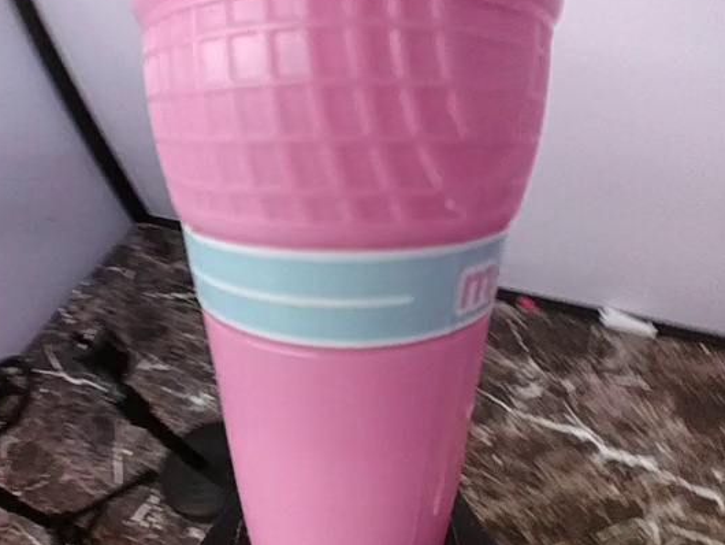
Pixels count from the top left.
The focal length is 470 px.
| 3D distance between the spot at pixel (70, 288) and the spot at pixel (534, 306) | 785mm |
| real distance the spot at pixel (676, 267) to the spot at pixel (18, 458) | 837mm |
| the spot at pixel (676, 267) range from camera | 407mm |
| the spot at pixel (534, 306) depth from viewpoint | 504mm |
